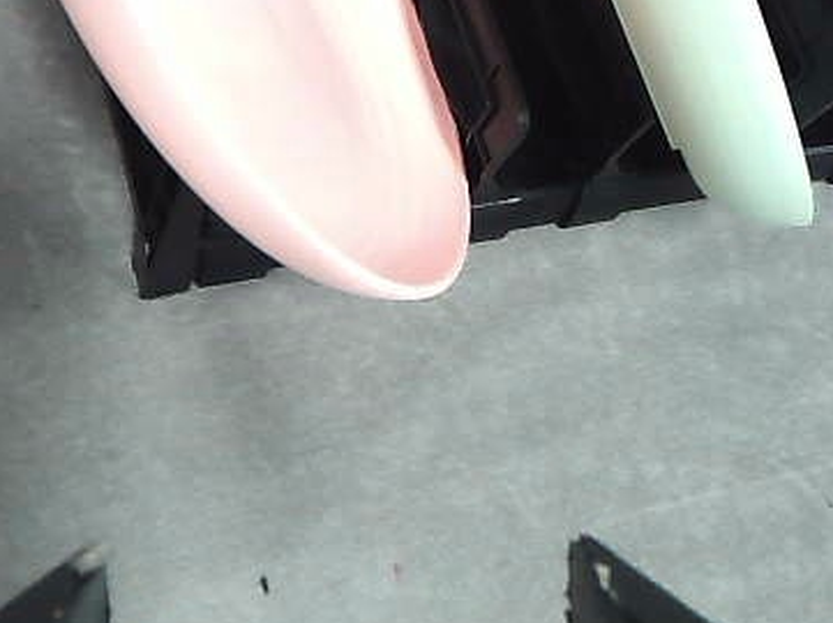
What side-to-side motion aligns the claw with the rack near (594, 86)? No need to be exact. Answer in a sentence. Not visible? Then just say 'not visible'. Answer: To line the gripper up with the rack near (594, 86), it needs to move 8 centimetres right.
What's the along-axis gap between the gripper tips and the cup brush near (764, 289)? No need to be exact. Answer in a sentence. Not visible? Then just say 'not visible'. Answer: not visible
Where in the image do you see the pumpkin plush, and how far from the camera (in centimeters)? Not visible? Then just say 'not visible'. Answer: not visible
